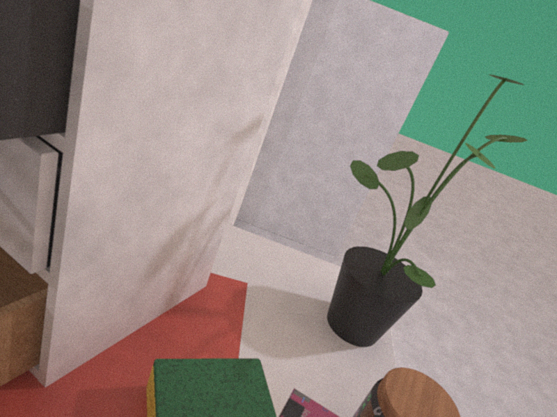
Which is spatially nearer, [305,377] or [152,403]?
[152,403]

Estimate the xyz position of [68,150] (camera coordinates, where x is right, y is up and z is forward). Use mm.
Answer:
(-137, 38, 279)

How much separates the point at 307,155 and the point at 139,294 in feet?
4.932

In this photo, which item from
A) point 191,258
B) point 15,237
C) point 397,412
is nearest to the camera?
point 15,237

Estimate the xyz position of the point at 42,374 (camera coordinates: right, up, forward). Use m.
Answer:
(-0.211, -0.148, 0.382)

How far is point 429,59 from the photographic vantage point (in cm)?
164.4

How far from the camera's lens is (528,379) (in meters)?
1.777

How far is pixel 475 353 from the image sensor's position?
5.933ft

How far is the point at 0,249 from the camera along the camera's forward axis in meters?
0.487

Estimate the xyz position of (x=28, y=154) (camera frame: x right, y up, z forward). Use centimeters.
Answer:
(-16.5, 3.6, 28.3)

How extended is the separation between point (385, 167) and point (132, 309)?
1.016ft

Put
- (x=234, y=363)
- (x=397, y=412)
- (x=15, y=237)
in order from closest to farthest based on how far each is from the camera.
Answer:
(x=15, y=237) → (x=397, y=412) → (x=234, y=363)

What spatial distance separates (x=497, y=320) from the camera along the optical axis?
2.099m

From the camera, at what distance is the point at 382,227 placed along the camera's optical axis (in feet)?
8.390

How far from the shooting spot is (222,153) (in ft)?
1.409

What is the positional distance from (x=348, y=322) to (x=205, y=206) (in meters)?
0.246

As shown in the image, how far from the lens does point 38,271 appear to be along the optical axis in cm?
33.9

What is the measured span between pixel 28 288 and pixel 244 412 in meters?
0.263

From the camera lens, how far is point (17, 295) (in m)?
0.443

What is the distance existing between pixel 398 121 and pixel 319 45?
1.457 feet

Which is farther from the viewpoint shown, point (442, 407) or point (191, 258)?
point (191, 258)

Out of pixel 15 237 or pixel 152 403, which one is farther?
pixel 152 403

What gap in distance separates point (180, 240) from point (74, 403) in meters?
0.175
